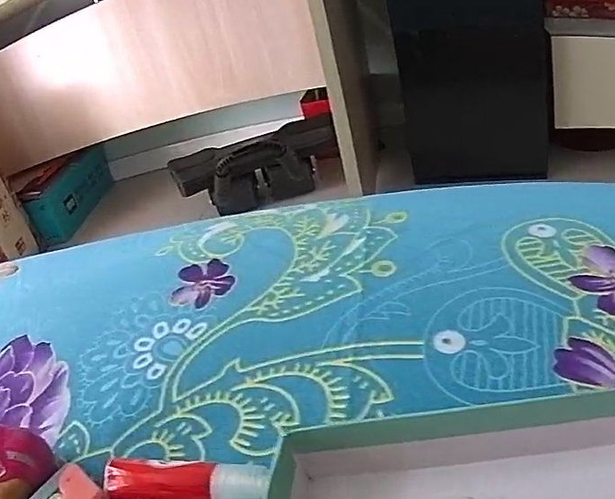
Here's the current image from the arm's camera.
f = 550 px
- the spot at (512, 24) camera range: 103.5 cm
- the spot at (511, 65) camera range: 108.8 cm
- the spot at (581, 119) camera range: 114.0 cm
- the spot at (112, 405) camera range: 27.3 cm
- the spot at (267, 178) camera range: 122.1 cm
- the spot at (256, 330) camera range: 29.0 cm
